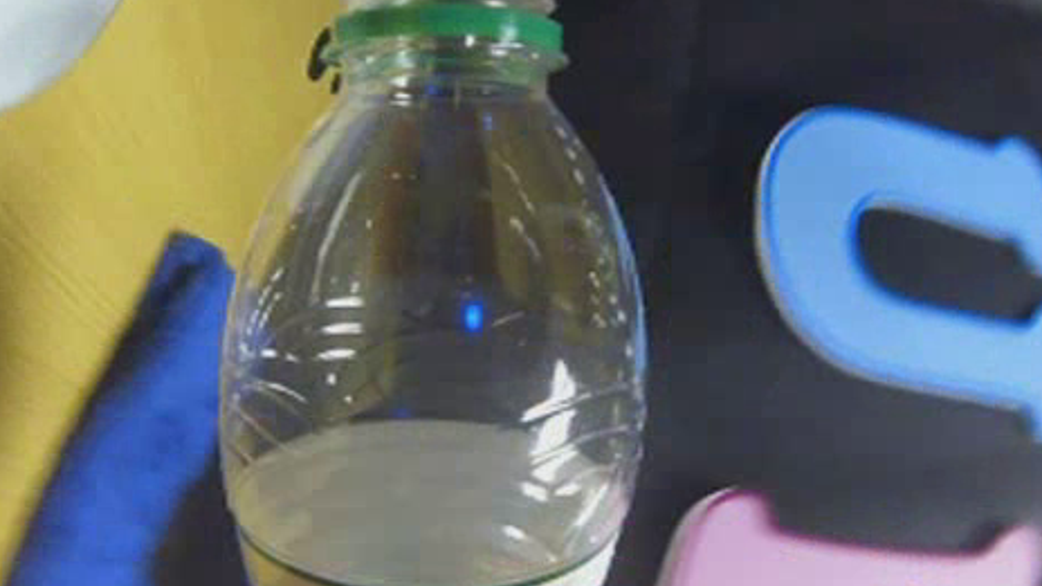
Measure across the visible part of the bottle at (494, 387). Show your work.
Real size ≈ 5.8 cm
Edges: (224, 375), (644, 394)
Size in pixels = √((644 - 224)² + (394 - 375)²) = 420 px
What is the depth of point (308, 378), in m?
0.09
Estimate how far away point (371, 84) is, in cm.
9.2
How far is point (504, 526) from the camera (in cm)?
9.1
